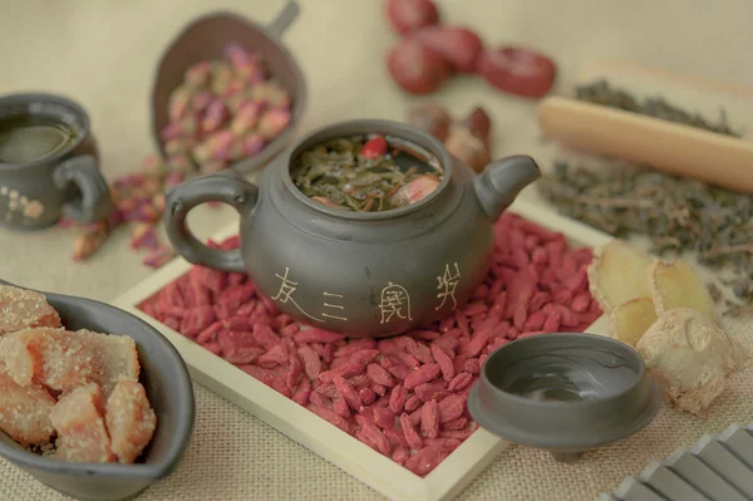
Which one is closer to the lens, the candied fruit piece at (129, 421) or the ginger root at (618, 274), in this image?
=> candied fruit piece
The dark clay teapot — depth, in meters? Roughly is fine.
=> 0.49
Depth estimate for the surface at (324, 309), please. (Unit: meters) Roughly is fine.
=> 0.50
